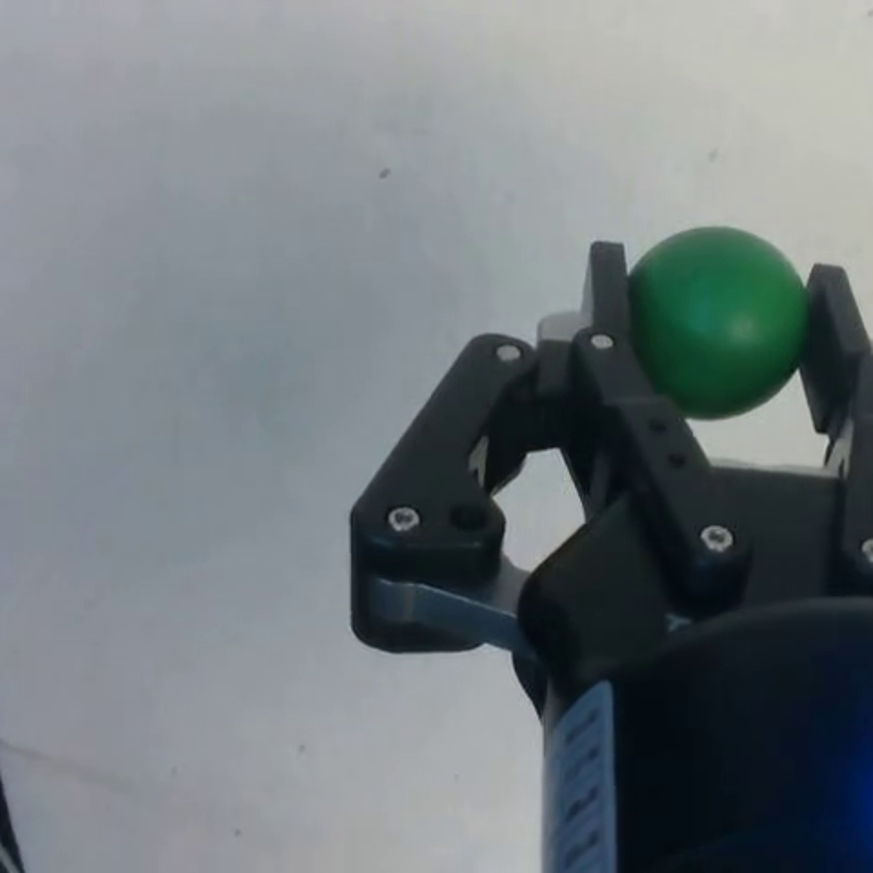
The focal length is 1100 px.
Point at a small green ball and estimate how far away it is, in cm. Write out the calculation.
Location: (715, 295)
Opposite edges: (718, 228), (718, 417)
Apparent span = 417 − 228 = 189 px
Physical span ≈ 3.6 cm
Depth = focal length × physical span / apparent span = 1100 × 3.6 / 189 = 21.0 cm
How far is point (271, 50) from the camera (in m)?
0.360
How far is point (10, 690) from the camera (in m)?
0.543
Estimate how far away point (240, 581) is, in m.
0.503
